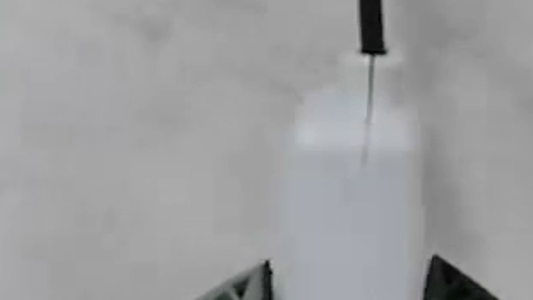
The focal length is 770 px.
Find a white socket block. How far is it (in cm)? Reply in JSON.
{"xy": [350, 252], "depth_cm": 11.2}
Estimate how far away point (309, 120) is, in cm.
11.1
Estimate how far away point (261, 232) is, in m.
0.154
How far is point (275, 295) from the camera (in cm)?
11.9
